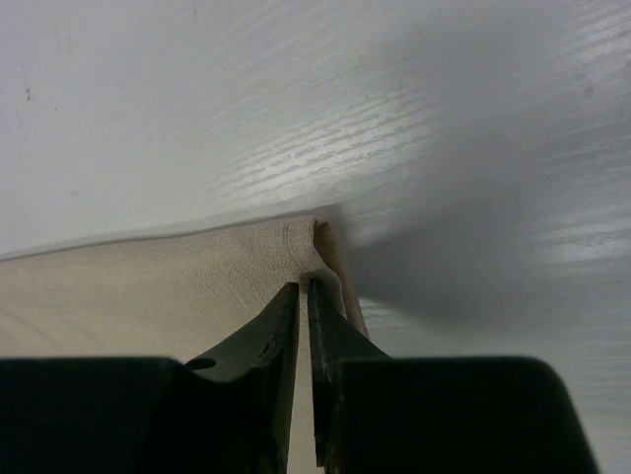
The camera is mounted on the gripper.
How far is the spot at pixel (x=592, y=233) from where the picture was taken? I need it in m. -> 0.110
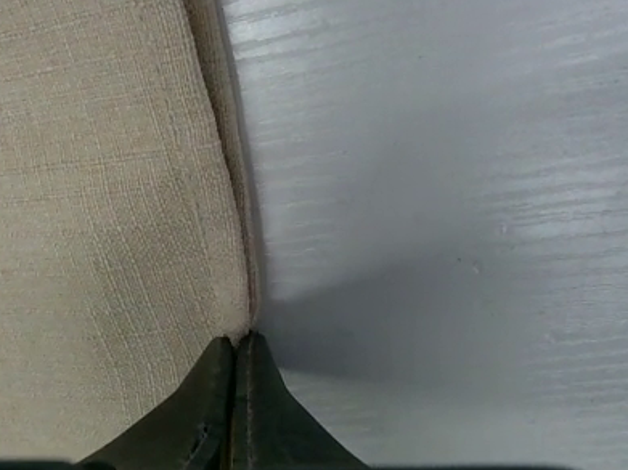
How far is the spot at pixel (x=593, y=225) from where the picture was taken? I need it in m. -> 0.128
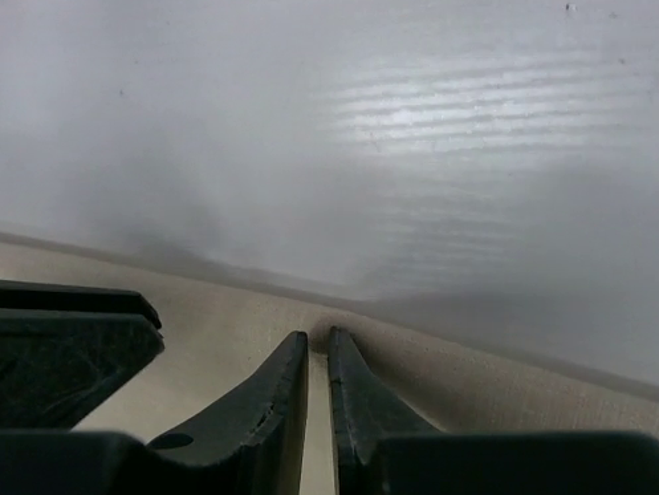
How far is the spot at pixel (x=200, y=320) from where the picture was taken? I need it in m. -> 0.188
